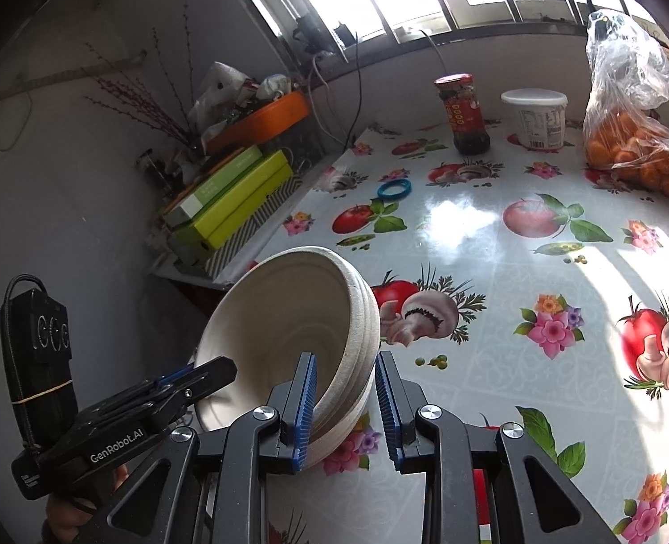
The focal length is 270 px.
What depth would a depth sensor at the camera report for the round table at 498,263 (millimeters)?
223 millimetres
I'd like the distance from the camera to the surface at 187,205. Report lengths in millimeters.
479 millimetres
What's the depth to the surface at 160,153 (millimeters)?
847 millimetres
Can you tell how far the surface at 156,245 is from the camera (millimeters)?
883 millimetres
Of the surface at 131,204 and the surface at 406,355, which is a longer way from the camera?
the surface at 131,204
Find the depth of the surface at 415,304. Report lengths in millimeters.
240 millimetres
